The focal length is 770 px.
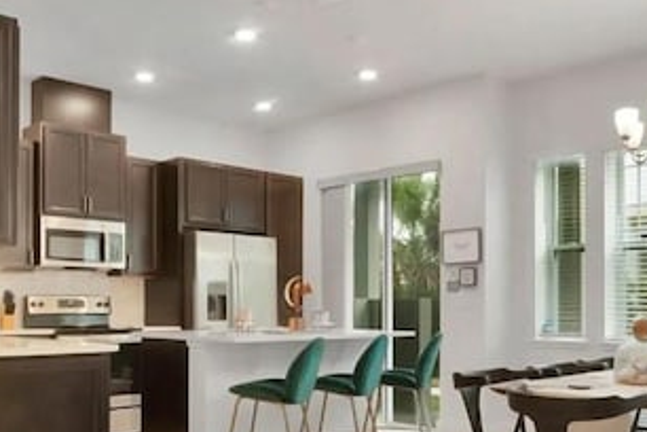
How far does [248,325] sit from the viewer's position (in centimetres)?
517

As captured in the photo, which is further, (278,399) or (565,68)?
(565,68)

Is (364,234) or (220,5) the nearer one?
(220,5)

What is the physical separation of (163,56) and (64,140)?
1047 millimetres

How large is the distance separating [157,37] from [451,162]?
2.57 meters

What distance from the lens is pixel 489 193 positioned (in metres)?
6.30

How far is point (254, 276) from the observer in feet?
23.6

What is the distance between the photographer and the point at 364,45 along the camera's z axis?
227 inches

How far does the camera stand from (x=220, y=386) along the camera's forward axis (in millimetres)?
4637

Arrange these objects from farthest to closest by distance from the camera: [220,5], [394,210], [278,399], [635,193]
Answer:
[394,210] > [635,193] > [220,5] > [278,399]

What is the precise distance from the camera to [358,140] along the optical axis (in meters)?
7.42

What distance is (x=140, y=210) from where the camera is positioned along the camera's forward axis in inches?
268

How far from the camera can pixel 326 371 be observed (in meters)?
5.29

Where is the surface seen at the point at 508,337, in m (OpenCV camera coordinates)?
(1.55, 1.03, 6.36)

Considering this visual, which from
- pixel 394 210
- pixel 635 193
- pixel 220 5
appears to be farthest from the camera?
pixel 394 210

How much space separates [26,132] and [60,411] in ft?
11.3

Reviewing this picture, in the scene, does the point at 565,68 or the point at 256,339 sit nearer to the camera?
the point at 256,339

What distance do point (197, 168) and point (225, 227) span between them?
1.95 feet

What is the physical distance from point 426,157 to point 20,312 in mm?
3665

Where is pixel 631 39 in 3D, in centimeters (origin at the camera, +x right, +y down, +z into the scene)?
(219, -124, 559)

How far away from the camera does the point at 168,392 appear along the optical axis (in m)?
4.85

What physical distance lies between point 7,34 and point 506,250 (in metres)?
4.24

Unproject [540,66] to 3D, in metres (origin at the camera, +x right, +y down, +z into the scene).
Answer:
(1.72, -1.16, 6.21)
